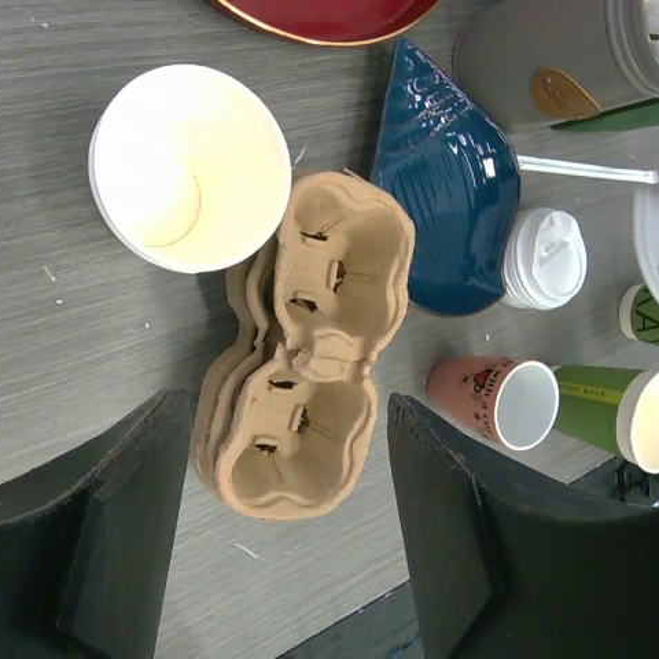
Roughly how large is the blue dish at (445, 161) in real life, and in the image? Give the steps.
Physical span ~ 17.0 cm
Edge pixels: (425, 310), (460, 91)
Span in pixels = sqrt((460 - 425)**2 + (310 - 91)**2) = 222 px
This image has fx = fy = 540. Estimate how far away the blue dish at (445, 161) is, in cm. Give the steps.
Depth = focal length * physical span / span in pixels = 540 * 17.0 / 222 = 41.4 cm
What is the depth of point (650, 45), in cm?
31.7
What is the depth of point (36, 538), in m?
0.06
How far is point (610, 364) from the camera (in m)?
0.58
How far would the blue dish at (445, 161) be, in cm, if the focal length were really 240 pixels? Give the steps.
Depth = focal length * physical span / span in pixels = 240 * 17.0 / 222 = 18.4 cm
